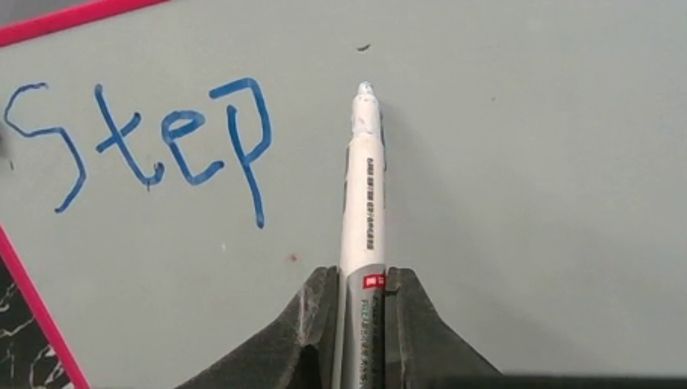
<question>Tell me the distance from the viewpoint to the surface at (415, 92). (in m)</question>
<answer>About 0.207 m.</answer>
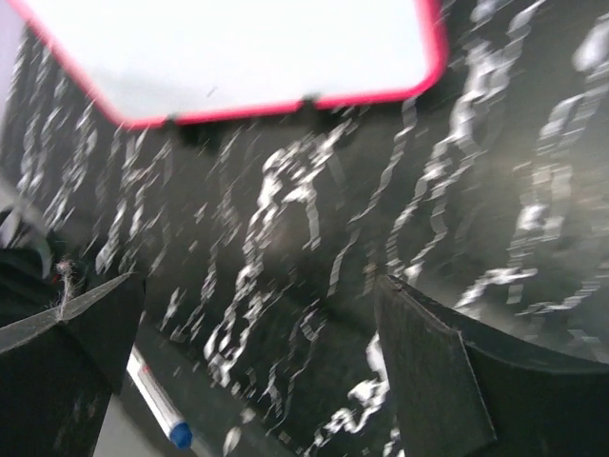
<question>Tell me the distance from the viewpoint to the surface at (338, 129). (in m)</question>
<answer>About 0.328 m.</answer>
